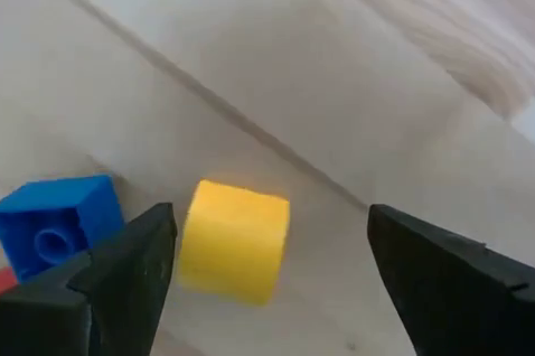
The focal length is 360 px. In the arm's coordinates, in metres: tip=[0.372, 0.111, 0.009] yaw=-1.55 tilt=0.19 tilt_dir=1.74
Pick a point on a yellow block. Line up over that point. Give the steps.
Yellow block: at (237, 219)
Where the gripper would land: (275, 218)
Error right in the picture ≈ -0.010 m
Error up in the picture ≈ 0.000 m
Picture right, in the arm's axes = (cos(yaw), sin(yaw)) = (cos(-1.55), sin(-1.55)) = (0.021, -1.000)
Picture up, in the arm's axes = (-sin(yaw), cos(yaw)) = (1.000, 0.021)
Move = error right * picture right + error up * picture up = -0.010 * (0.021, -1.000) + 0.000 * (1.000, 0.021) = (0.000, 0.010) m
Goal = tip + move = (0.372, 0.111) + (0.000, 0.010) = (0.372, 0.121) m
Distance to move = sqrt(0.000^2 + 0.010^2) = 0.010 m
Already lined up (within 0.02 m)? 0.010 < 0.02, so yes
